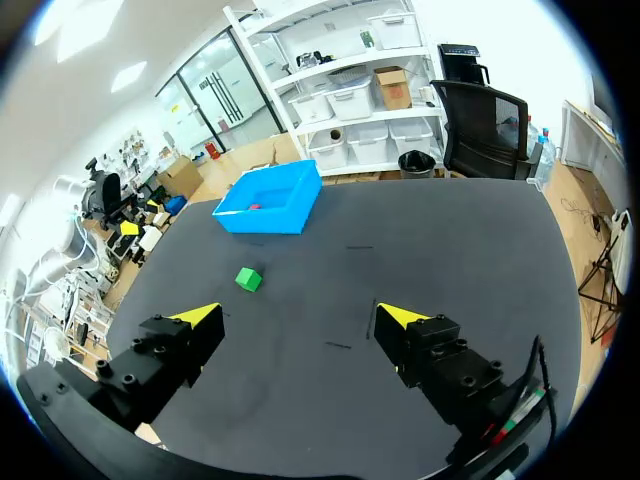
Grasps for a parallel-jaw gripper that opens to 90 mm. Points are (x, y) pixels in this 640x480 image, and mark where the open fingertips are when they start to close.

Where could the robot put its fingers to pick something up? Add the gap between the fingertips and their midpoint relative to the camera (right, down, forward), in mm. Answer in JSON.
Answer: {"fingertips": [[248, 300], [253, 266]], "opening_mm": 74, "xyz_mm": [-104, 89, 369]}

